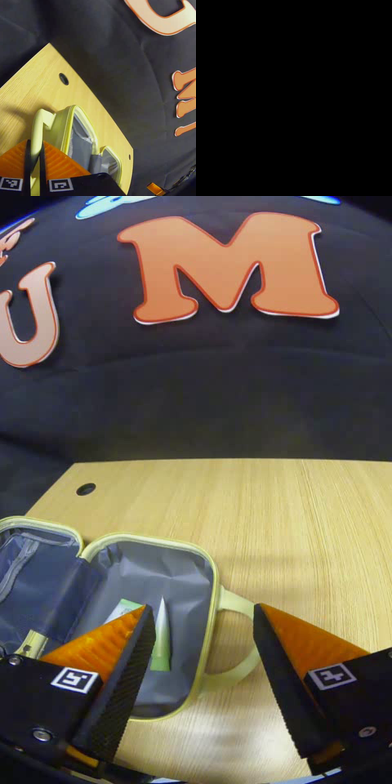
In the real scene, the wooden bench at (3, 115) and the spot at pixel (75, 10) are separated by 0.460m, point to point.
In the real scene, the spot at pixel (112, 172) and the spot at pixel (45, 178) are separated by 0.527m, point to point.
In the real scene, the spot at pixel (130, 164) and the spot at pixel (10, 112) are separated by 1.123m, point to point.
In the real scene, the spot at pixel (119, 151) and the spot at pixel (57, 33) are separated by 0.846m, point to point.
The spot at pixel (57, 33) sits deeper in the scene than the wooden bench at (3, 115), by 0.255m.
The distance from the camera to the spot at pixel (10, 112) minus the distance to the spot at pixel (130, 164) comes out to -0.783m.
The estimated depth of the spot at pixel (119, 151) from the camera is 0.828m.
